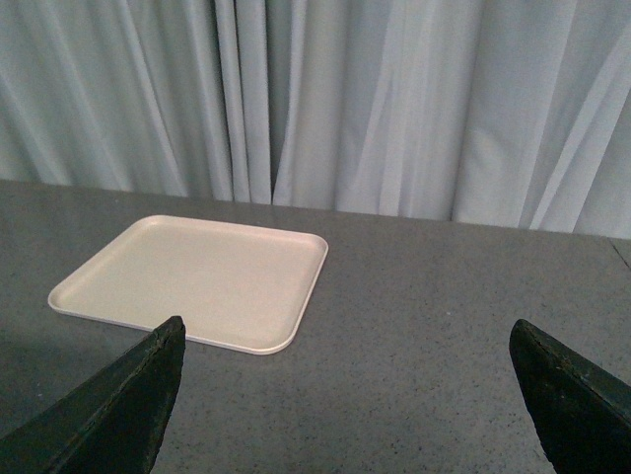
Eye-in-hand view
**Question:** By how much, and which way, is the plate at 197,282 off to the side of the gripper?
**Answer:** 15.9cm left

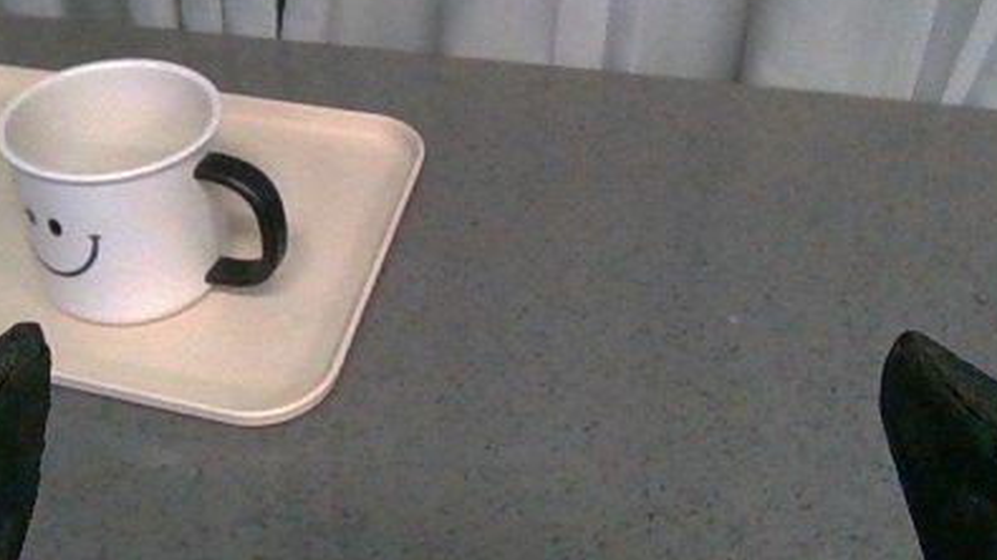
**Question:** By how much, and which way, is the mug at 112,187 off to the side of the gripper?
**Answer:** 11.3cm left

